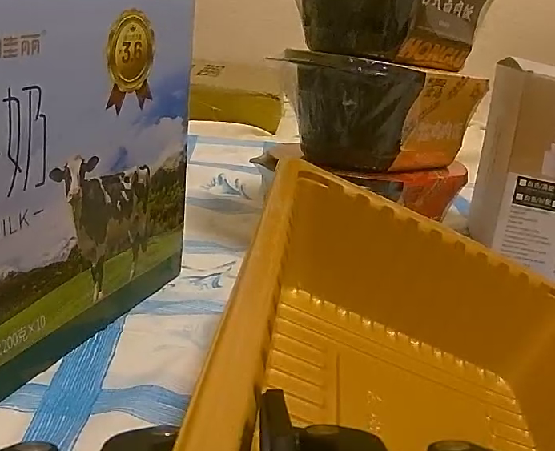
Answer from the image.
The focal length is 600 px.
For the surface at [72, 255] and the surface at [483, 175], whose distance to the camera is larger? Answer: the surface at [483, 175]
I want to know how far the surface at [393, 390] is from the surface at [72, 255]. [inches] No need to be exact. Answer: roughly 7 inches
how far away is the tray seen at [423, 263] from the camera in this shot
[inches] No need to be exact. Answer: roughly 13 inches
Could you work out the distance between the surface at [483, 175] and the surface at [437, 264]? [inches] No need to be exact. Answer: roughly 10 inches
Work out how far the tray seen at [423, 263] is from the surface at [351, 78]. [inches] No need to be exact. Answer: roughly 6 inches
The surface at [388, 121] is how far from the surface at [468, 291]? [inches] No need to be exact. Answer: roughly 6 inches
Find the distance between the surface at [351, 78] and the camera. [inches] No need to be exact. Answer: roughly 17 inches
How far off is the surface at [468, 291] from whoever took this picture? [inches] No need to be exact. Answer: roughly 13 inches
